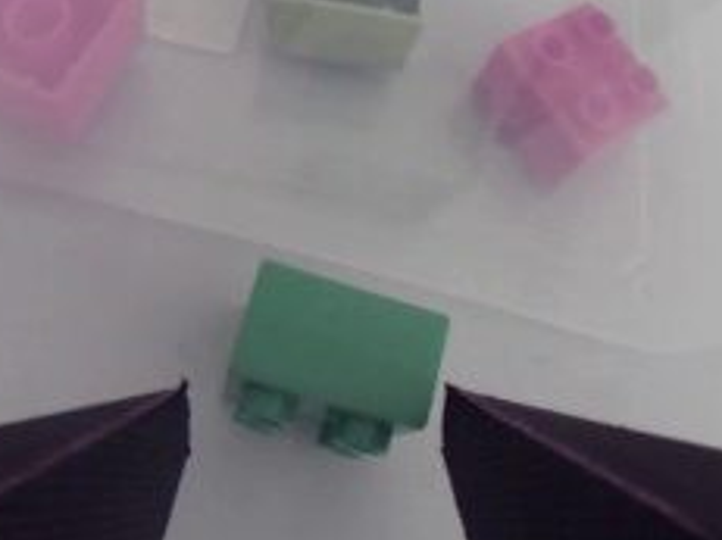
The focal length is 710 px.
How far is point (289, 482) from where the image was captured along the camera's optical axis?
0.424 ft

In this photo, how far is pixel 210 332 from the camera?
134mm

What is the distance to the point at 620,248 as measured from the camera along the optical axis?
0.526 ft

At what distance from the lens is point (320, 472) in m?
0.13

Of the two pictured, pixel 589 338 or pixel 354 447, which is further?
pixel 589 338

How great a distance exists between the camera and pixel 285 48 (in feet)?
0.51

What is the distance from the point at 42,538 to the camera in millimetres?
67

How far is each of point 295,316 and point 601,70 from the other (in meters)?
0.10

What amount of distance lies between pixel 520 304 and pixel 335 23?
74mm

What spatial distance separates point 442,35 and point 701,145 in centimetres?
7.8

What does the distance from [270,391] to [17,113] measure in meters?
0.08

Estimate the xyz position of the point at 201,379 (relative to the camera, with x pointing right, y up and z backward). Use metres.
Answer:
(-0.030, -0.021, -0.131)

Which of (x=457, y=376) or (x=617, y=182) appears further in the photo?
(x=617, y=182)

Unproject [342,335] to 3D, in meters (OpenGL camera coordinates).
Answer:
(-0.003, -0.010, -0.108)

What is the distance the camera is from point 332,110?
0.15 metres

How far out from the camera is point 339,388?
0.349 ft

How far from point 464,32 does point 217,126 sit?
0.07 meters

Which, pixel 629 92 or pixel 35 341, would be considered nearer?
pixel 35 341

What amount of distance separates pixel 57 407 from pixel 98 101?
0.06m

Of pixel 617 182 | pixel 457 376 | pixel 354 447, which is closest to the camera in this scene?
pixel 354 447

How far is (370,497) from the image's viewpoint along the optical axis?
0.13 meters

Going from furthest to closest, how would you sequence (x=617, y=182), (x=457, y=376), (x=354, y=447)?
(x=617, y=182), (x=457, y=376), (x=354, y=447)

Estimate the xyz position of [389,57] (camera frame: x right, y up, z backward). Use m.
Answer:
(0.007, 0.049, -0.158)
